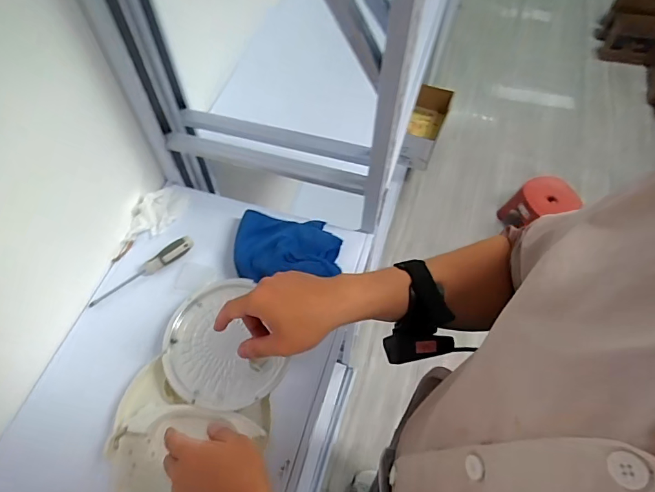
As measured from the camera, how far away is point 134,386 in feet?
1.840

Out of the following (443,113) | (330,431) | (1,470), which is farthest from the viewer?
(443,113)

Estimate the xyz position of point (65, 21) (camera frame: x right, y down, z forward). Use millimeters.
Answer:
(-351, -301, 535)

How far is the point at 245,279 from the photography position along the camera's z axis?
634 mm

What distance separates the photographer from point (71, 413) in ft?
1.910

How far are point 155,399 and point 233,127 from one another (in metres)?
0.454

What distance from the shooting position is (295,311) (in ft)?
1.403

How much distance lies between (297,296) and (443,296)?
0.495ft

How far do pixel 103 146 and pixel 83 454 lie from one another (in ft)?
1.559

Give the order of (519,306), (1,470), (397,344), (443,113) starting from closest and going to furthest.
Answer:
(519,306)
(397,344)
(1,470)
(443,113)

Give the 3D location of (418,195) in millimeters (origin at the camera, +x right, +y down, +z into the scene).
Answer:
(447, -253, 2176)

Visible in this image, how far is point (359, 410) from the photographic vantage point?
144.5cm

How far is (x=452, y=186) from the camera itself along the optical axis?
85.92 inches

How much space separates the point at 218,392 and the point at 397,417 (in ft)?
3.391

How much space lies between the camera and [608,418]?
21.7cm

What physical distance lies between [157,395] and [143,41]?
505mm

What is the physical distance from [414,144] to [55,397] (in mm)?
1544

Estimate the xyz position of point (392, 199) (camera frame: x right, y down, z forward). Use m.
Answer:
(0.279, -0.205, 1.882)

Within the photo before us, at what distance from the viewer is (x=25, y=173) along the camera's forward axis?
660 millimetres

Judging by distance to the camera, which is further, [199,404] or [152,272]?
[152,272]

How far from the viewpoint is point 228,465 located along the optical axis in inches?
15.84

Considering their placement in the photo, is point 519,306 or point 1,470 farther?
point 1,470

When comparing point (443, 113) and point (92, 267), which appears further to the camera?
point (443, 113)
